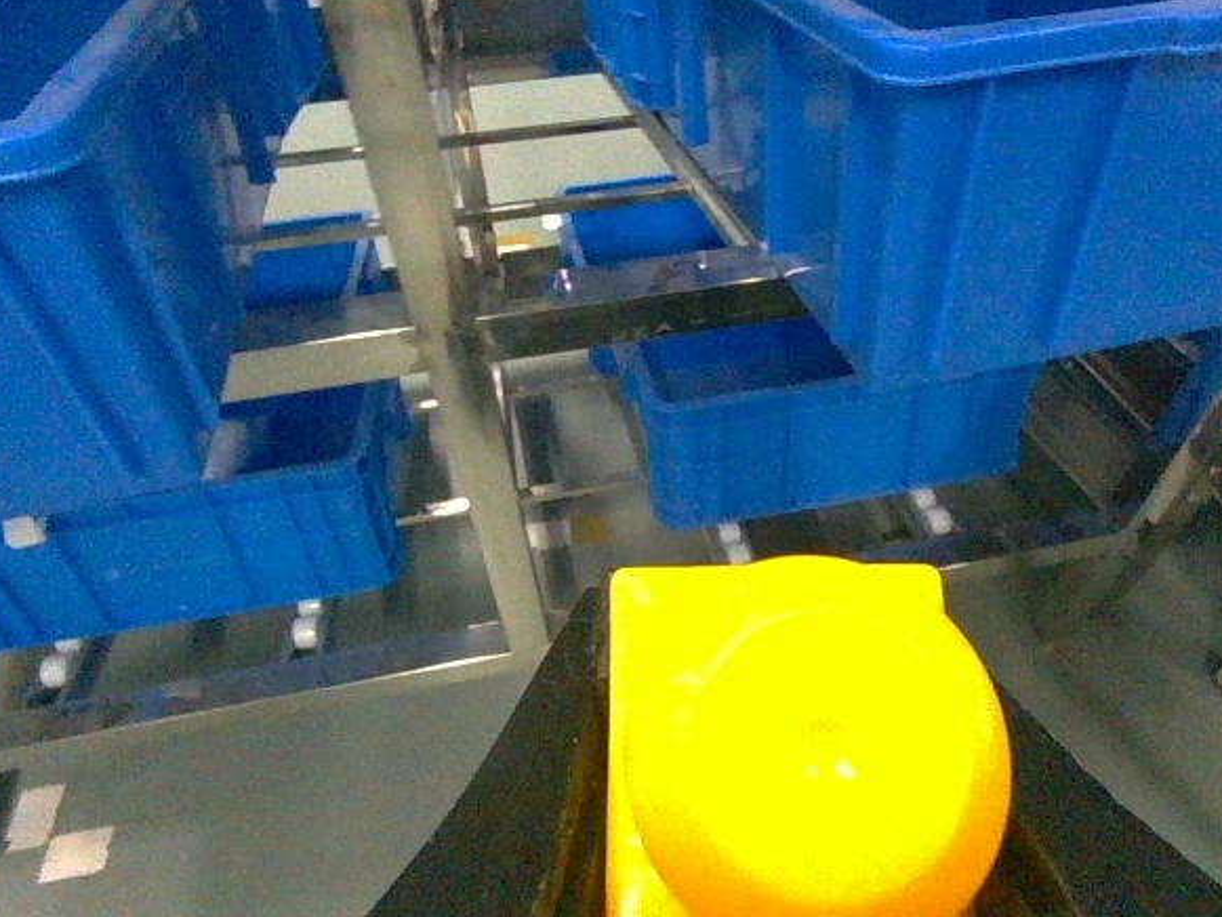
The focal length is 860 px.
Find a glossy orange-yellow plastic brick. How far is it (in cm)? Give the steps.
Pixel: (808, 760)
Endpoints: (608, 736), (1006, 736)
Apparent span = 1006 − 608 = 398 px
Actual span ≈ 3.1 cm
Distance from the camera = focal length × actual span ÷ apparent span = 860 × 3.1 ÷ 398 = 6.7 cm
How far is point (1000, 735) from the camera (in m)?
0.065
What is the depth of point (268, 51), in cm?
71.5
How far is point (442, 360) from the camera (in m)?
0.529
